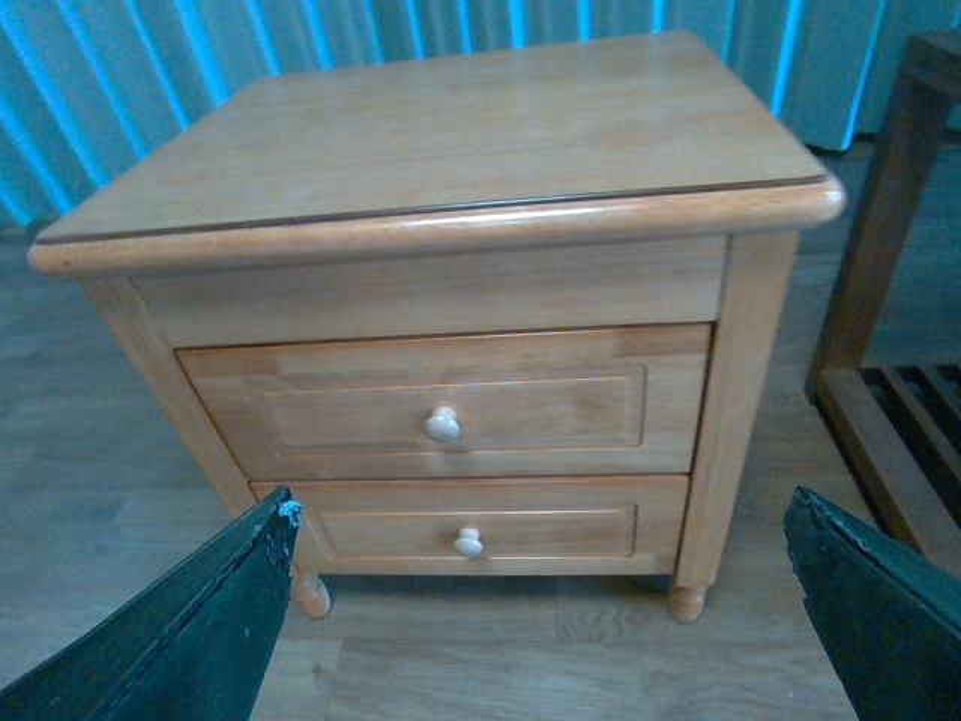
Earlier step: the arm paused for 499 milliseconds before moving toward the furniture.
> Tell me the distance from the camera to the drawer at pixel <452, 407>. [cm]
43.9 centimetres
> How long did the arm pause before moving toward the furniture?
The arm paused for 499 milliseconds.
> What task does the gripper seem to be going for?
It seems to be approaching the wooden nightstand, perhaps to open it, though it isn't touching anything yet.
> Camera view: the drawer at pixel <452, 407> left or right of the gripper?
left
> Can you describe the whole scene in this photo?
A light wooden cabinet with round pale knobs stands on a wood-look floor, with a teal pleated curtain behind it. Part of a dark wooden piece of furniture with slats shows on the right. Two dark gripper fingers reach in from the lower corners.
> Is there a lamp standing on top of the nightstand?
No, its top is bare.
